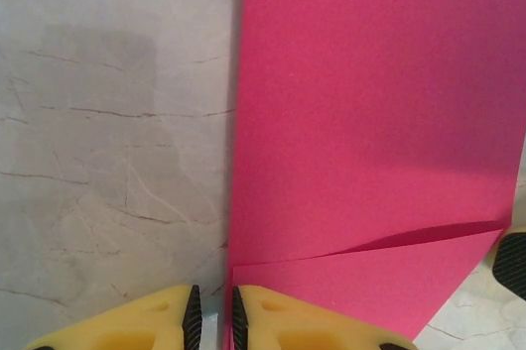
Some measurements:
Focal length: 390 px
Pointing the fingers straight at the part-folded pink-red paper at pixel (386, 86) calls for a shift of 4cm right and 5cm up.
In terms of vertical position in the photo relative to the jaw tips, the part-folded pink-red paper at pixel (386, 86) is further up.
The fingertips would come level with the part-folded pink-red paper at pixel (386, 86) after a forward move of 3cm.
